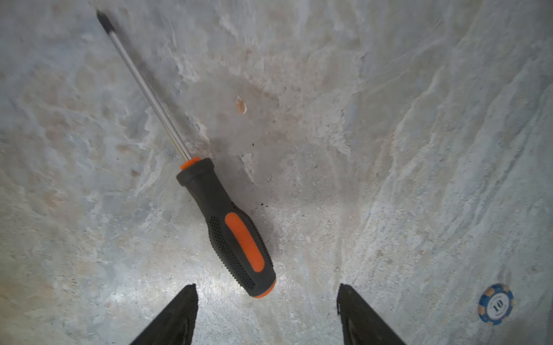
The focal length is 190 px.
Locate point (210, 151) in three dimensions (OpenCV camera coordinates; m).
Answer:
(-0.043, -0.018, 0.140)

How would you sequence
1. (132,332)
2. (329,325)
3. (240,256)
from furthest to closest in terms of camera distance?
(329,325) → (132,332) → (240,256)

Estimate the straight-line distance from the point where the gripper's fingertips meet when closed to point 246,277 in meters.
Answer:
0.035

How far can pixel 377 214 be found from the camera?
164mm

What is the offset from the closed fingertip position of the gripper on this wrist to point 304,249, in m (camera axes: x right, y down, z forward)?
(0.027, 0.004, 0.063)

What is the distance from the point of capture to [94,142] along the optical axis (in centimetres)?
12.9

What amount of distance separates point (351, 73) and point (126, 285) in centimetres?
22.4

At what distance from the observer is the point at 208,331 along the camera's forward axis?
0.501 ft

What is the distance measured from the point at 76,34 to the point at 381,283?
11.18 inches

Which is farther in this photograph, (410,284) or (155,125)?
(410,284)

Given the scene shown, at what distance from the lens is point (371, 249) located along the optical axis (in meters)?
0.166

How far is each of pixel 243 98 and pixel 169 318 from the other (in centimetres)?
12.5

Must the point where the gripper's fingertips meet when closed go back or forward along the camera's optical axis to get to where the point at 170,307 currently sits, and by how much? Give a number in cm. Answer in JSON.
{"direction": "back", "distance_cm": 2.1}

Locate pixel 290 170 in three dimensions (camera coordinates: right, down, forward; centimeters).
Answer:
(1.5, -0.5, 15.0)

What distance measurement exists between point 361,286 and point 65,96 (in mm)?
256

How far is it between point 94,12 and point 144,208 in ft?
0.399

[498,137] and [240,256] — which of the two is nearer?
[240,256]

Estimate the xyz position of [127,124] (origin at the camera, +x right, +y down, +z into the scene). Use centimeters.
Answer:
(-9.6, -3.4, 13.1)

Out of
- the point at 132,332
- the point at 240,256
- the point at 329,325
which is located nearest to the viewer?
the point at 240,256

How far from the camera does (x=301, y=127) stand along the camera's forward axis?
0.488ft

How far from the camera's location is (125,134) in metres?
0.131

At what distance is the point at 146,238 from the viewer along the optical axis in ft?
0.456

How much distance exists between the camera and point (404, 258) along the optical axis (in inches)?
6.79

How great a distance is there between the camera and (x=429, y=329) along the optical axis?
0.603 feet

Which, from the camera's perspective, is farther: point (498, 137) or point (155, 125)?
point (498, 137)

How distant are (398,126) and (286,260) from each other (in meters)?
0.139

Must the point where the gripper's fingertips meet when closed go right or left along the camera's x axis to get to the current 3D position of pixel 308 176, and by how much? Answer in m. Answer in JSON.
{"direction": "right", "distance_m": 0.029}
